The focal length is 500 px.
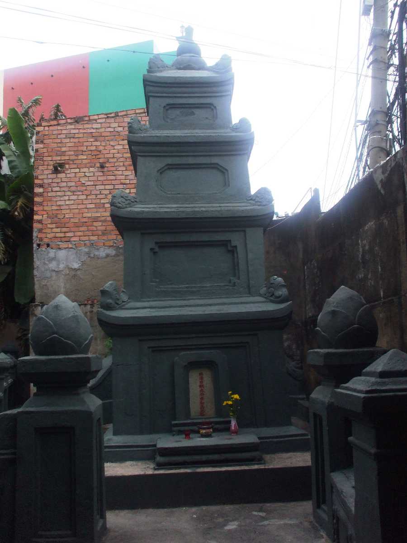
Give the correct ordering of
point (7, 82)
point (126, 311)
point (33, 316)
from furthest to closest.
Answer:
point (7, 82) > point (33, 316) > point (126, 311)

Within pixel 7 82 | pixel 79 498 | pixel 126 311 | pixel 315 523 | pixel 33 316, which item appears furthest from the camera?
pixel 7 82

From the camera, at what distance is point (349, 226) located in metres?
7.29

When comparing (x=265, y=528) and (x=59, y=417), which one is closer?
(x=59, y=417)

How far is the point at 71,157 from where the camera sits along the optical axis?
38.0ft

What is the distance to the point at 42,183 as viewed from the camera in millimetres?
11391

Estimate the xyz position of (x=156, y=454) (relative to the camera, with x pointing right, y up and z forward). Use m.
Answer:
(-0.51, -1.97, 5.38)

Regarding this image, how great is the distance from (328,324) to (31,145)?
11471 millimetres

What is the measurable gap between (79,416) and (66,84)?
57.5ft

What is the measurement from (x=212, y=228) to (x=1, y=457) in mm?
4171

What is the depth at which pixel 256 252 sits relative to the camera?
22.2ft

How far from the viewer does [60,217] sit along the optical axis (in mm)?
11242

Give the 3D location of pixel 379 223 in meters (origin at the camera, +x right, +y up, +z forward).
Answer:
(2.16, 0.59, 6.15)

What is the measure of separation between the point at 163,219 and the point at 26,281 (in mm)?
5849

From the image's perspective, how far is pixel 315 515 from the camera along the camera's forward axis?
388 centimetres

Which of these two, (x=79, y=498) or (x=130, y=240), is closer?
(x=79, y=498)

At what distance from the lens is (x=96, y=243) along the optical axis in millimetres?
11172

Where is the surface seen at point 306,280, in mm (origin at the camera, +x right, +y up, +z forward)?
(1954, -175, 9469)

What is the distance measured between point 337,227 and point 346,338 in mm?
4657

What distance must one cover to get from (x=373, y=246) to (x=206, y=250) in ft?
7.11

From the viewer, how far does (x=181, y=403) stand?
19.6 ft

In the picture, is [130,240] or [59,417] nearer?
[59,417]

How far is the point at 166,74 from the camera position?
778 cm
